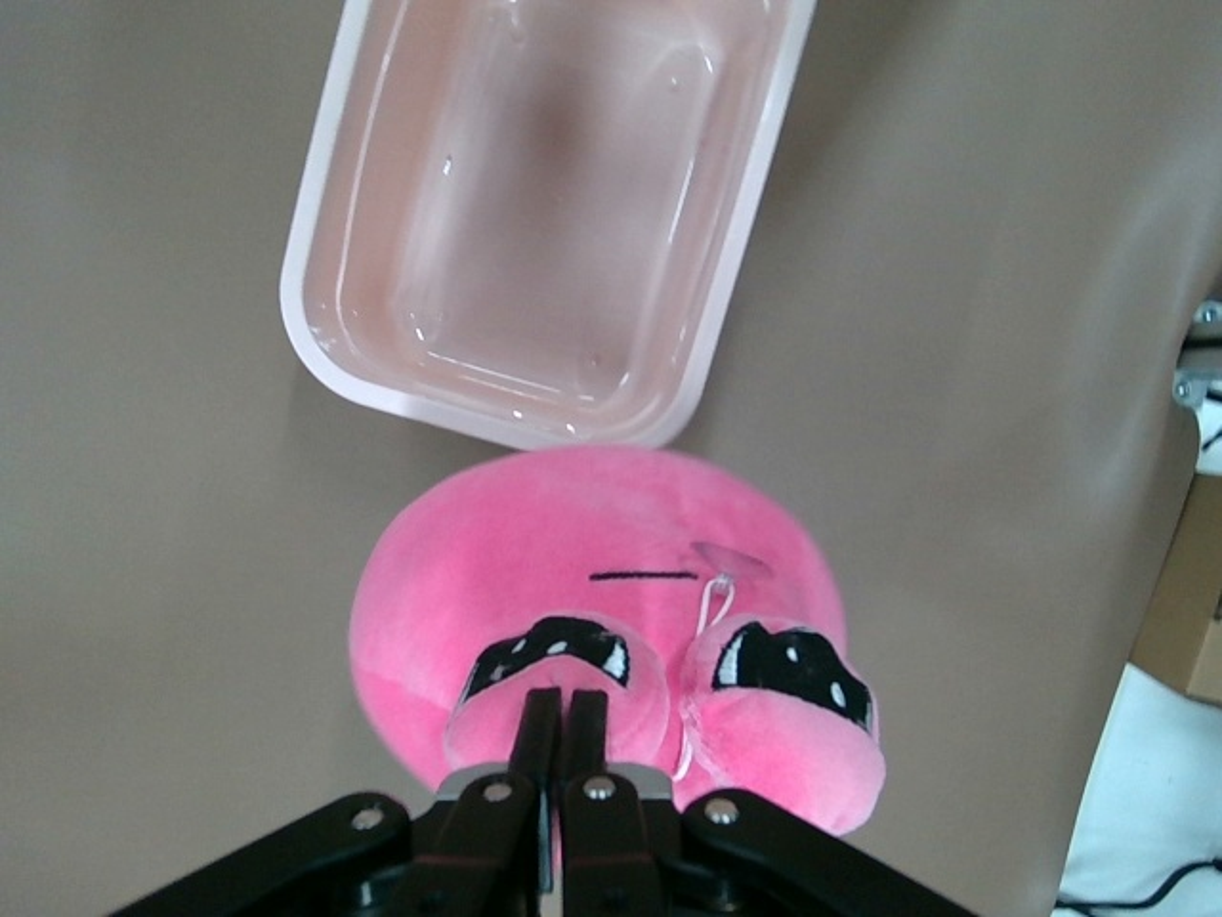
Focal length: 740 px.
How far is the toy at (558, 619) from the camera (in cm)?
21.3
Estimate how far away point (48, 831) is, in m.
0.568
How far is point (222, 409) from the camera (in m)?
0.538
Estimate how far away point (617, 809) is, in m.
0.111
